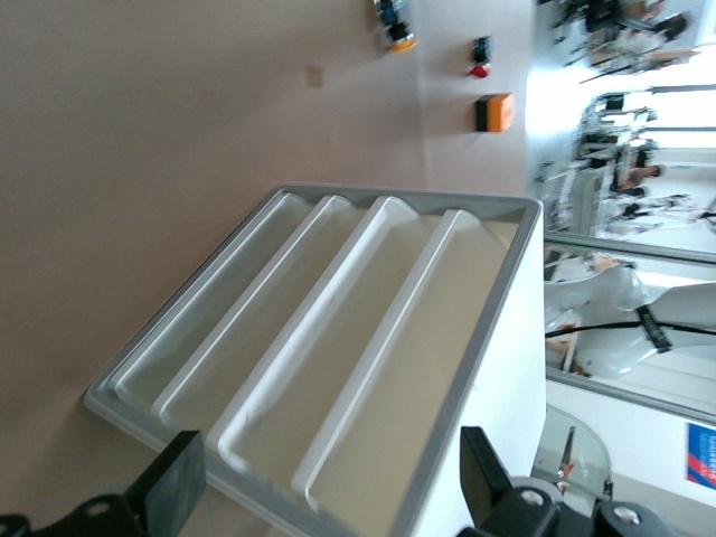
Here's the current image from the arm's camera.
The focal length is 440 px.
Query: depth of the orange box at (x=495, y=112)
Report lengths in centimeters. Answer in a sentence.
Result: In camera coordinates, the orange box at (x=495, y=112) has a depth of 95.0 cm.
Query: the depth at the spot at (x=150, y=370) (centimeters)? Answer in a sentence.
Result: Measured from the camera, the spot at (x=150, y=370) is 36.6 cm away.
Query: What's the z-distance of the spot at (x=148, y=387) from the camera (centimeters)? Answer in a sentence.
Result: The estimated depth of the spot at (x=148, y=387) from the camera is 35.1 cm.
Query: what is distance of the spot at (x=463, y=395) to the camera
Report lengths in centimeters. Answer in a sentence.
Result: Along the camera's viewing axis, the spot at (x=463, y=395) is 24.8 cm out.
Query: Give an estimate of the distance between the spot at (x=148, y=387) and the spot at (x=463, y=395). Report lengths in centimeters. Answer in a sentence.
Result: In the real scene, the spot at (x=148, y=387) and the spot at (x=463, y=395) are separated by 25.6 cm, point to point.
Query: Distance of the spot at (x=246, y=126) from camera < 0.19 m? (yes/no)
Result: no
